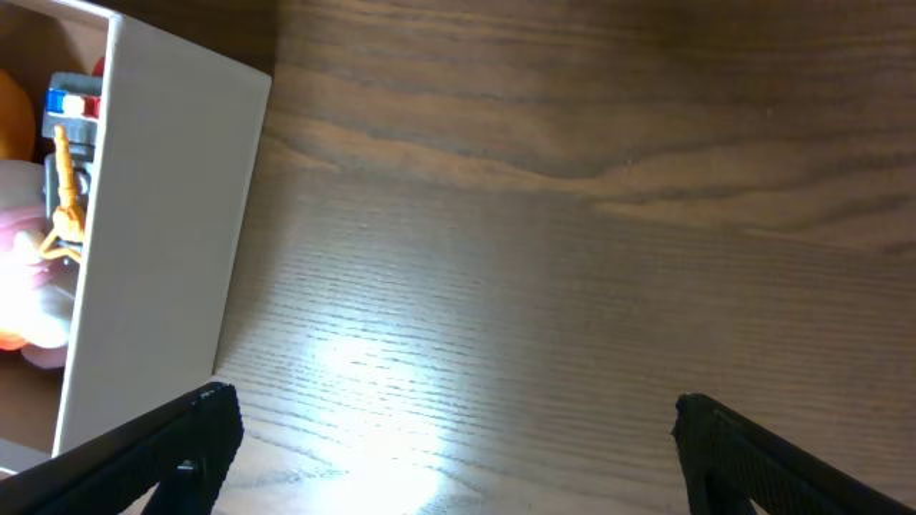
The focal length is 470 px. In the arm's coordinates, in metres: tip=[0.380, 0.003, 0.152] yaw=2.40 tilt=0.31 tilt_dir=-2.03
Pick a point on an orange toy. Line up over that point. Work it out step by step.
Orange toy: pixel (20, 149)
Spot straight below the gripper: (481, 279)
Offset right in the image ≈ -0.247 m
Offset up in the image ≈ 0.068 m
Image right, in the arm's axes = (cos(yaw), sin(yaw)) = (cos(2.40), sin(2.40)) = (-0.737, 0.675)
Image up, in the arm's axes = (-sin(yaw), cos(yaw)) = (-0.675, -0.737)
Move = offset right × image right + offset up × image up = -0.247 × (-0.737, 0.675) + 0.068 × (-0.675, -0.737) = (0.136, -0.217) m
Target = tip + move = (0.380, 0.003) + (0.136, -0.217) = (0.516, -0.214) m
Length of the move = √(0.136² + (-0.217)²) = 0.256 m
Lined up before moving (within 0.02 m)? 0.256 ≥ 0.02, so no
